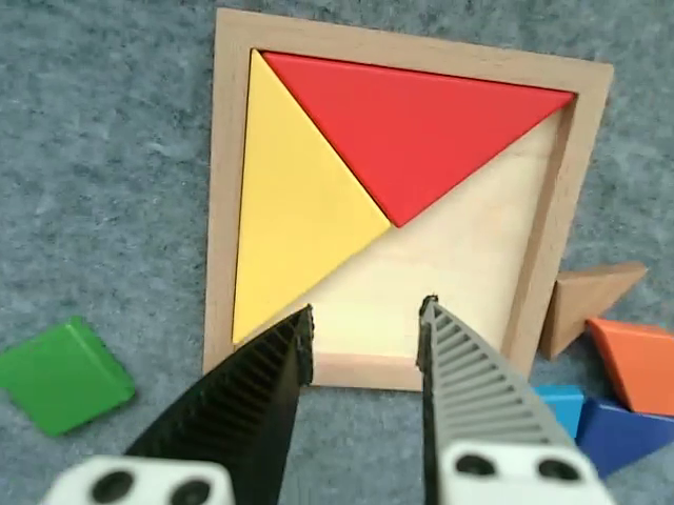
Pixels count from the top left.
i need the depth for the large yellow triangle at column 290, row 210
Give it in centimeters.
Around 15.6 cm.
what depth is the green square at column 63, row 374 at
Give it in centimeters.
Around 16.8 cm.
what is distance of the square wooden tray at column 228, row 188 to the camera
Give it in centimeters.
Around 15.3 cm.
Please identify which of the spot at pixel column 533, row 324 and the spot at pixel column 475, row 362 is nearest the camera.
The spot at pixel column 475, row 362.
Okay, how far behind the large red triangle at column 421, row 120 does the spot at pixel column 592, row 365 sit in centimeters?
Around 4.4 cm.
